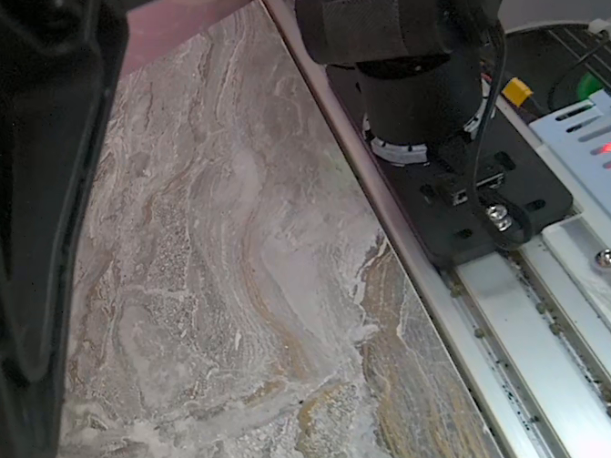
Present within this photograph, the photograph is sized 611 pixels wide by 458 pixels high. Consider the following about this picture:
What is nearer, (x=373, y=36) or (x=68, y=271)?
(x=68, y=271)

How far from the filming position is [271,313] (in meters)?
0.399

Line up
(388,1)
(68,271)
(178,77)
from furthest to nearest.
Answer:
(178,77), (388,1), (68,271)

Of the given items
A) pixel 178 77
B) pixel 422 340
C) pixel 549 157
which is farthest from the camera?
pixel 178 77

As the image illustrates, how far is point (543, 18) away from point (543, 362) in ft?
0.777

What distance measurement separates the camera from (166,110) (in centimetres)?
56.6

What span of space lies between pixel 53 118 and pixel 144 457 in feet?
0.966

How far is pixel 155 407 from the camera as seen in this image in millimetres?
374

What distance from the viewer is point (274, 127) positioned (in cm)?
50.6

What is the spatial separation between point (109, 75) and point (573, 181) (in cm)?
34.1

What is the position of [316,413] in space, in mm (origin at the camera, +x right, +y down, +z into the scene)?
(3, 94, 349)

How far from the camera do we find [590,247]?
1.238 feet

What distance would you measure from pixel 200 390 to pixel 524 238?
186 millimetres

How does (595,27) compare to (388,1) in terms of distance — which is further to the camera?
(595,27)

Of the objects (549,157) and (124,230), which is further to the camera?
(124,230)

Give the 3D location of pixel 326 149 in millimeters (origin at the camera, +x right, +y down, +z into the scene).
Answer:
(7, -51, 476)

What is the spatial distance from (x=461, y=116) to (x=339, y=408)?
171 millimetres

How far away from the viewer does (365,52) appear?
0.355 meters

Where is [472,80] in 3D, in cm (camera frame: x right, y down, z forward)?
(8.0, -7.3, 40.2)

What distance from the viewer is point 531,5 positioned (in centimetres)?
50.4

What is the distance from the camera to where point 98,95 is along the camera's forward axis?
105mm

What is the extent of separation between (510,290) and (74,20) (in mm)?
313

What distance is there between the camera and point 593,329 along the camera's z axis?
35.0 centimetres
